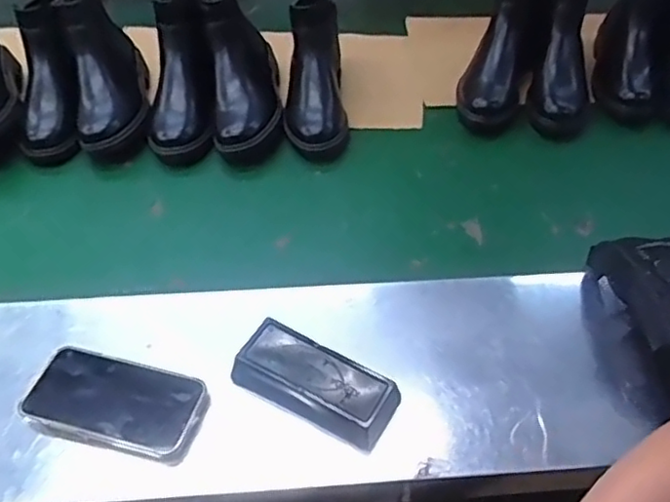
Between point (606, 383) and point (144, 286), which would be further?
point (144, 286)

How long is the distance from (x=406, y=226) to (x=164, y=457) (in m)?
0.380

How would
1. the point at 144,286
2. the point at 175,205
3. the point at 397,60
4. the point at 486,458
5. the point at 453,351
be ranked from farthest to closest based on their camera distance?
the point at 397,60, the point at 175,205, the point at 144,286, the point at 453,351, the point at 486,458

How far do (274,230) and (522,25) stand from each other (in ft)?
1.485

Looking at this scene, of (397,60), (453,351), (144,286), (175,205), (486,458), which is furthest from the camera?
(397,60)

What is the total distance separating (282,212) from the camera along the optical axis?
0.822m

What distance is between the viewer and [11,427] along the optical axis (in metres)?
0.628

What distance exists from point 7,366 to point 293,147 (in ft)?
1.465

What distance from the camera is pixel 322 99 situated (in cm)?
89.8

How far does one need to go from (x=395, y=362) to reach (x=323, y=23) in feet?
1.606

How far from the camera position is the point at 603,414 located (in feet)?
1.964

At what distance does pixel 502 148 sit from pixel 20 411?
2.206ft

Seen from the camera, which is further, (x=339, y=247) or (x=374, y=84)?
(x=374, y=84)

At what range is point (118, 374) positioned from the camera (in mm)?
643

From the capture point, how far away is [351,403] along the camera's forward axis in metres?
0.586

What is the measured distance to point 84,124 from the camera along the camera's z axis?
892 millimetres

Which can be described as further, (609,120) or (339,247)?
(609,120)

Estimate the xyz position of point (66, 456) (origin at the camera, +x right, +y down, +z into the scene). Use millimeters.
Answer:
(-247, 191, 607)

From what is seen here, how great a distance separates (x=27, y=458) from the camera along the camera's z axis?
607 millimetres

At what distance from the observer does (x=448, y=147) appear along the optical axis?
888mm

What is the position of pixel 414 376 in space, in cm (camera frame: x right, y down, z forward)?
(8.2, 12.9, 64.2)

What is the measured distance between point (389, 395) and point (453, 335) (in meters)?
0.112

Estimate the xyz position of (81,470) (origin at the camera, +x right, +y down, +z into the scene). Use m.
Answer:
(-0.231, 0.202, 0.600)
